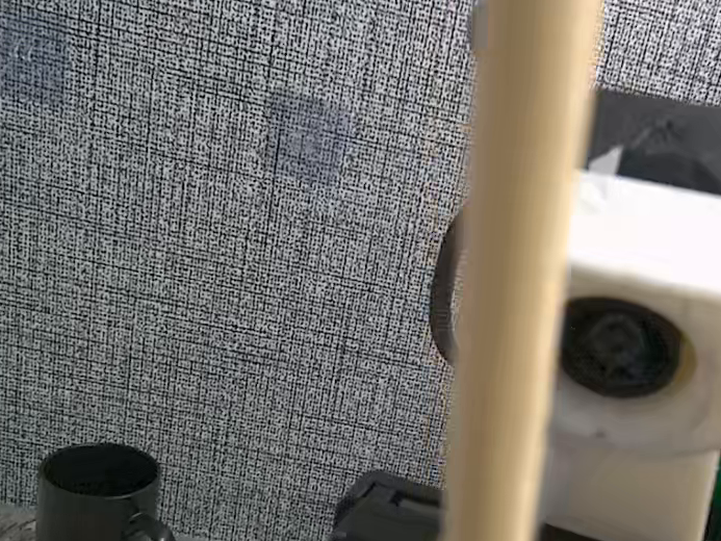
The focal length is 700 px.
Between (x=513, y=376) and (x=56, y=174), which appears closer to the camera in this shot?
(x=513, y=376)

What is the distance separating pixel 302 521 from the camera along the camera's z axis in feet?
2.206

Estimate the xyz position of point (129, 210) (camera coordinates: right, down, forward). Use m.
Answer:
(-0.194, -0.044, 0.632)

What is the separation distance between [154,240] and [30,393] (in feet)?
0.600

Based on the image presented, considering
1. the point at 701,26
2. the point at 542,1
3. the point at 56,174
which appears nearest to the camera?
the point at 542,1

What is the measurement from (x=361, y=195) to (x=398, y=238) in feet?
0.157

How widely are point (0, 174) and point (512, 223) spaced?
66.2cm

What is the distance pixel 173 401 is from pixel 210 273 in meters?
0.121

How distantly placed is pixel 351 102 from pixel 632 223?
531 mm

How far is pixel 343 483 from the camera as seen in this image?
2.169 ft

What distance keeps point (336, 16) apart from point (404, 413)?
1.073ft

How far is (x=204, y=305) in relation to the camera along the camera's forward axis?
0.642 meters

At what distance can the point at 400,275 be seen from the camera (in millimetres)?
625

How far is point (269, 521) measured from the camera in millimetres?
675

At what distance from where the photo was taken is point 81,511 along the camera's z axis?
0.476m

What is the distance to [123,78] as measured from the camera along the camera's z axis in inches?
24.10

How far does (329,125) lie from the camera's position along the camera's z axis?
0.607m

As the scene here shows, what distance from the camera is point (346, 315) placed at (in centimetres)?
63.6

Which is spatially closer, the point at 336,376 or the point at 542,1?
the point at 542,1

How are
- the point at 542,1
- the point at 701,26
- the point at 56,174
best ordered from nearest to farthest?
the point at 542,1 < the point at 701,26 < the point at 56,174

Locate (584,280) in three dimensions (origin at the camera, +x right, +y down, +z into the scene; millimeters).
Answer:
(28, 1, 85)

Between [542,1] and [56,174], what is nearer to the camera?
[542,1]

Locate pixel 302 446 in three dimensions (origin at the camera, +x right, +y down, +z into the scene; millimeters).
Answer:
(-52, 160, 659)
